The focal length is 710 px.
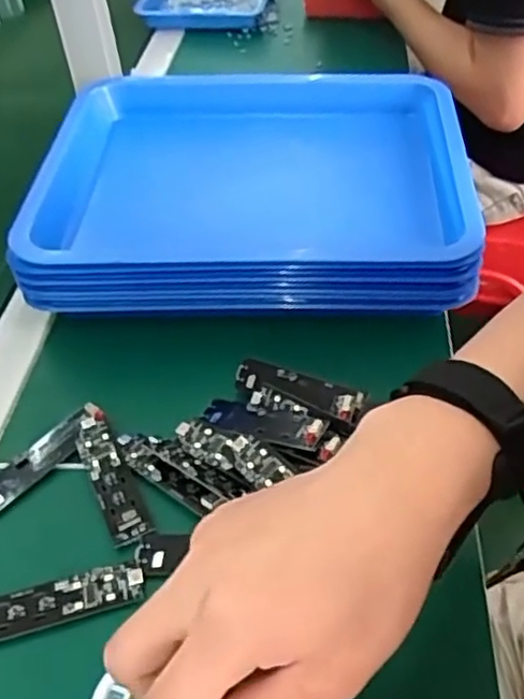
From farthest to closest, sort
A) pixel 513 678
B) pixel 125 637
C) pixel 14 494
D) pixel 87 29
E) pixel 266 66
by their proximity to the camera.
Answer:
pixel 266 66 > pixel 87 29 > pixel 513 678 > pixel 14 494 > pixel 125 637

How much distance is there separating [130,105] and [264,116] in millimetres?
121

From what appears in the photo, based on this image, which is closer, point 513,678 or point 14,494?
point 14,494

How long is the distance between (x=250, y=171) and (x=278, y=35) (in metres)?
0.383

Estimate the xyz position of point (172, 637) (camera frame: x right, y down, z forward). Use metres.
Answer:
(-0.031, 0.103, 0.262)

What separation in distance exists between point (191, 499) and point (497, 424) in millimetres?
206

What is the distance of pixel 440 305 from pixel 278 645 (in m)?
0.312

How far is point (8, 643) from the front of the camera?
37.4 centimetres

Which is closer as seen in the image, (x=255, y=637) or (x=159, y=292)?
(x=255, y=637)

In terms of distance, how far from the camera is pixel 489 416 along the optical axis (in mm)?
282

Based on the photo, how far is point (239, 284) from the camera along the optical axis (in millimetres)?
499

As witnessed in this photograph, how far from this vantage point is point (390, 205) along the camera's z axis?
0.644 m

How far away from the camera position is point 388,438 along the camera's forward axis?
0.937 ft

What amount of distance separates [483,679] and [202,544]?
0.701ft

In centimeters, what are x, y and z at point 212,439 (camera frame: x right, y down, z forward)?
(-3.0, 5.6, 44.6)

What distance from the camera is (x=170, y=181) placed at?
64.9 centimetres

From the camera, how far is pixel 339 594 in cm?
24.4

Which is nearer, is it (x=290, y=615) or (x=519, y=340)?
(x=290, y=615)

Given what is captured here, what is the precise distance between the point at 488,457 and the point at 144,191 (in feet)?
1.498

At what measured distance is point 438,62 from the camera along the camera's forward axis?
85.0cm

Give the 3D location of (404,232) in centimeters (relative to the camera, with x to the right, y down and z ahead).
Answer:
(13.2, -10.8, 63.9)

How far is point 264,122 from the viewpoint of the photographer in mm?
641

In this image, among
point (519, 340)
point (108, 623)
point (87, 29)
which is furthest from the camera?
point (87, 29)
